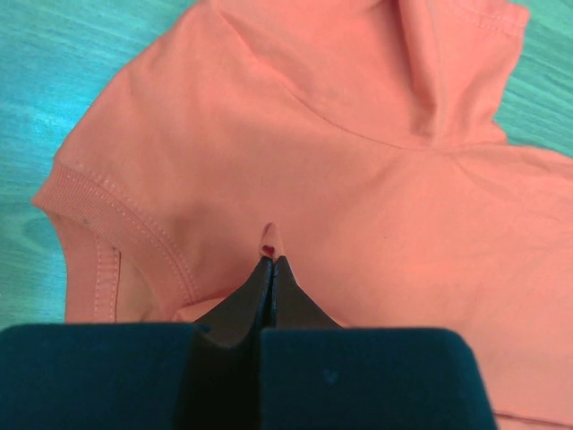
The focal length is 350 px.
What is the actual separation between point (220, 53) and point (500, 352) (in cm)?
29.2

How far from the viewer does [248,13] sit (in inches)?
7.03

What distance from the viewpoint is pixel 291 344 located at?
0.032 m

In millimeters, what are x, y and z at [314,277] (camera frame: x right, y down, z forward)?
(16, 36, 217)

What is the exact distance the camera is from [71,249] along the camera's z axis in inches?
6.94

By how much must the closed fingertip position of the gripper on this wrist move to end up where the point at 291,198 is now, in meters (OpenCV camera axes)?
(0.008, -0.031, 0.055)

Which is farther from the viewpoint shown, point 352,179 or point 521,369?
point 521,369

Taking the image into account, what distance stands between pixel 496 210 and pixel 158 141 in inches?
8.96

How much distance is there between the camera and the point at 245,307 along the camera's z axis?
8.9 cm

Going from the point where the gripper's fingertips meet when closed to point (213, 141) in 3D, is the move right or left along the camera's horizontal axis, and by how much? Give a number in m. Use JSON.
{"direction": "left", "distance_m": 0.034}

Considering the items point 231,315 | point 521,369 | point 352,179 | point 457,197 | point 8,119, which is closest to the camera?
point 231,315

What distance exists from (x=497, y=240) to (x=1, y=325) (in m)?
0.308

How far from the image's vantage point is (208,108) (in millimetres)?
183

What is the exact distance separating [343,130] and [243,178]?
6.6 centimetres

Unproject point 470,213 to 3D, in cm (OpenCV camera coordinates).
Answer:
(12.6, -0.4, 24.2)

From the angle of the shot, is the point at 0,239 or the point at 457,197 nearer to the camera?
the point at 0,239

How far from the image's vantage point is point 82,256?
0.177 m

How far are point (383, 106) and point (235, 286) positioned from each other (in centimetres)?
13.8

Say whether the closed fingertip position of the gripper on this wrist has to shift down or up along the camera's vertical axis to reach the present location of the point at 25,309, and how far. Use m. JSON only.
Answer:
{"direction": "down", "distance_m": 0.027}

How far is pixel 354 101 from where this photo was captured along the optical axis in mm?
205

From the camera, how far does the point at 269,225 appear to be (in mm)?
200

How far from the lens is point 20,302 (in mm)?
175

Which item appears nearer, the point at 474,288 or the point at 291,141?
the point at 291,141

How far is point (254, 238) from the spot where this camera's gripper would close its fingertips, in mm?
55

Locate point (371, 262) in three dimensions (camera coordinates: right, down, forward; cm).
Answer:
(5.3, 2.8, 22.6)

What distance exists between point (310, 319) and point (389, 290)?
16.6cm

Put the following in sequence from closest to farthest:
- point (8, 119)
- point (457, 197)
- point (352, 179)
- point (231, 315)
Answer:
point (231, 315) < point (8, 119) < point (352, 179) < point (457, 197)
